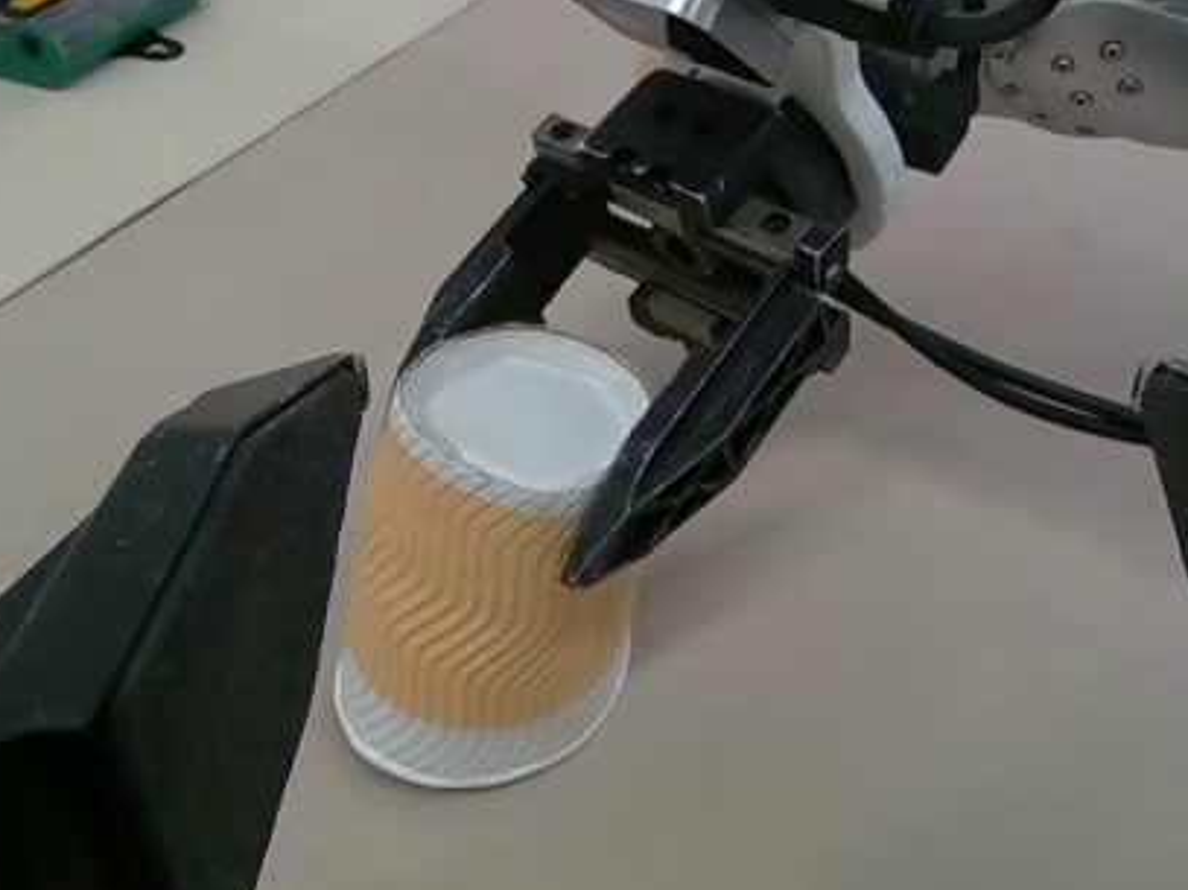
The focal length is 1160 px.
1. is the inverted cup near (491, 564) thinner than 1 inch across
no
2. What's the end-to-end length of the inverted cup near (491, 564)? No need to be exact.
4 inches
3. What's the camera depth reading for the inverted cup near (491, 564)? No need to be exact.
9 inches
